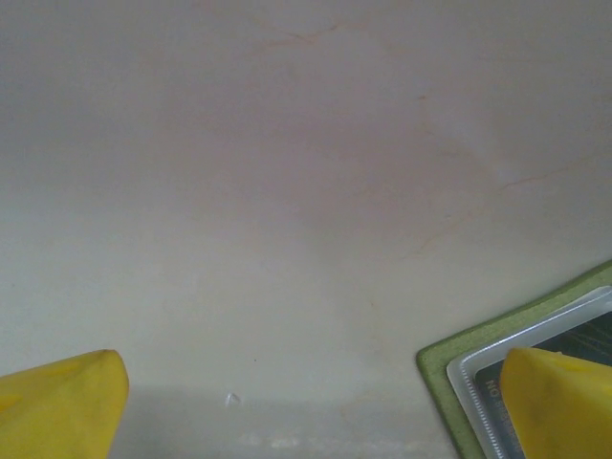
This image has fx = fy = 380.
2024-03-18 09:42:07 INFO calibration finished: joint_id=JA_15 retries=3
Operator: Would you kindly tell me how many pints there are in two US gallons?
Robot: 16 US pints
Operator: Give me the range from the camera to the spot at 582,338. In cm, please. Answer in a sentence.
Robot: The camera is separated from the spot at 582,338 by 13.1 cm.
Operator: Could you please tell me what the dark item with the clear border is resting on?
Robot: It is resting on a flat green item with a raised-looking edge.
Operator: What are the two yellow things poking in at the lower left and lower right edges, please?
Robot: The gripper's fingers
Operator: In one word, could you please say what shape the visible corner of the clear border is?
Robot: Rounded
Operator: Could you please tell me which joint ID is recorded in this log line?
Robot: The recorded joint ID is JA_15.
